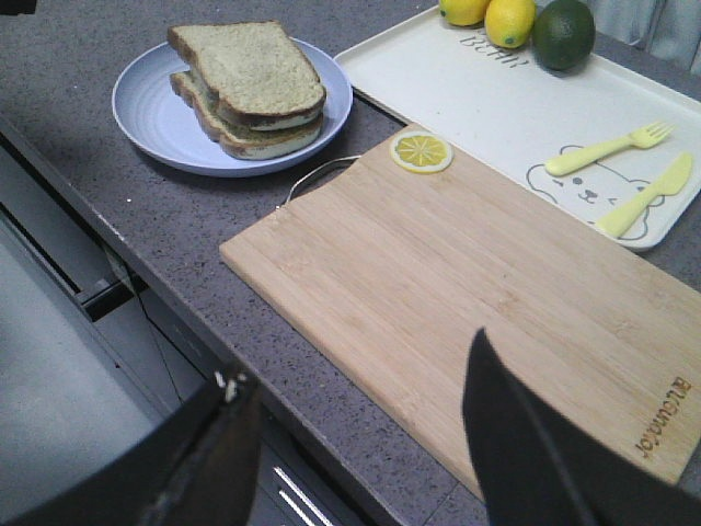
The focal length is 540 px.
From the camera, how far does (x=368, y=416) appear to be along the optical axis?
1.149 ft

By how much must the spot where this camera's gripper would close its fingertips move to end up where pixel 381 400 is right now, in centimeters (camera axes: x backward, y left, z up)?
(-23.1, -1.9, -6.5)

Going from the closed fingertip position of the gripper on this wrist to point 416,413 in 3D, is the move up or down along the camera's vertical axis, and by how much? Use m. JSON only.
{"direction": "down", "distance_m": 0.070}

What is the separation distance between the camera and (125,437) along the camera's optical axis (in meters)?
1.164

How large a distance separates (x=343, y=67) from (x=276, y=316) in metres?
0.338

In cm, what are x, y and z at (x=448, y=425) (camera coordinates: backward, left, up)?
(-33.4, -6.2, -10.8)

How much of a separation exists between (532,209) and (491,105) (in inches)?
6.66

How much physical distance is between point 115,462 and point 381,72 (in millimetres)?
586

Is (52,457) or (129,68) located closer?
(129,68)

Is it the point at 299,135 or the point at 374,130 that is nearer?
the point at 299,135

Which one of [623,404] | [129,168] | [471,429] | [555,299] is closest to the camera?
[471,429]

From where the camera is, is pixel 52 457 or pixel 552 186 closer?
pixel 552 186

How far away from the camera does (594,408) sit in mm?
347

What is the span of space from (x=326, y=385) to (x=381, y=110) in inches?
12.53

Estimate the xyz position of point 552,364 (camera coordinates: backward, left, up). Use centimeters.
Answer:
(-36.6, -13.8, -7.7)

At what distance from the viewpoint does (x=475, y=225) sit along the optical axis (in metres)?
0.446

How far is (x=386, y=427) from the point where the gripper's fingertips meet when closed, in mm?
245

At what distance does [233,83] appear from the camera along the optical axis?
1.578 ft

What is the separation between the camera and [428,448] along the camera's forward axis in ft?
1.095

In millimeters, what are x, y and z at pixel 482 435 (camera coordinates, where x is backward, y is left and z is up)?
(-101, -25, -34)

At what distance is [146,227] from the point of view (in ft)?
1.453

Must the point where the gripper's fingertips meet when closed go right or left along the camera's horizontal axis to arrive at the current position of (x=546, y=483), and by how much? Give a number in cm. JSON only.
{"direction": "right", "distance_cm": 2.3}

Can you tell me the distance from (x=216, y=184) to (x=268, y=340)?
170mm

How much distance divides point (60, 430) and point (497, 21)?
3.799 feet

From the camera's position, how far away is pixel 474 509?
0.319 metres

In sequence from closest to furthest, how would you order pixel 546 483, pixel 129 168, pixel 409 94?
pixel 546 483 < pixel 129 168 < pixel 409 94

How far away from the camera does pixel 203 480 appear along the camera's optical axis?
8.1 centimetres
